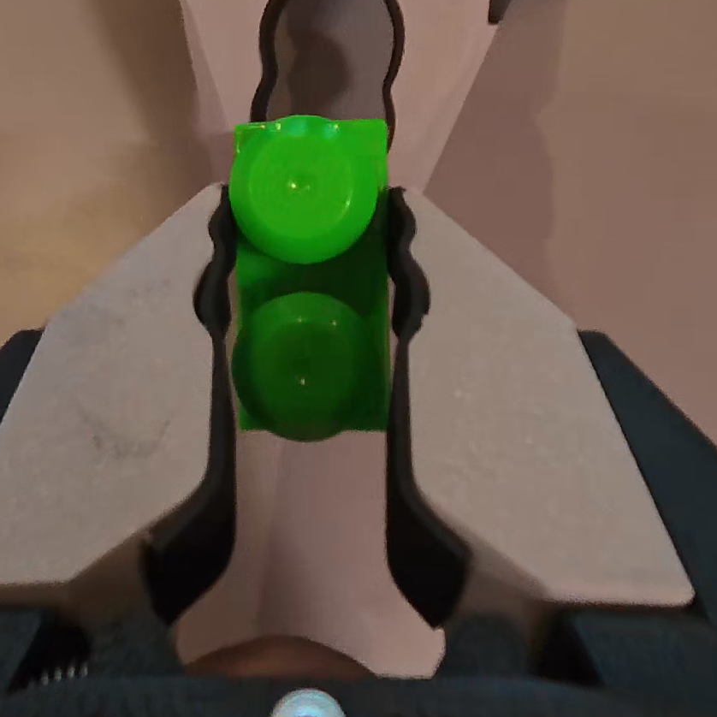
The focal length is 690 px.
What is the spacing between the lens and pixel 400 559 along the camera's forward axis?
0.268ft

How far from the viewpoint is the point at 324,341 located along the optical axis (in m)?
0.120

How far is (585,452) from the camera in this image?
8.1 centimetres

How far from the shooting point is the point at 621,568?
0.071 m

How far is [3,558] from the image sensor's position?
67 mm

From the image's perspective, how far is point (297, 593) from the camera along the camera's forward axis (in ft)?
0.685
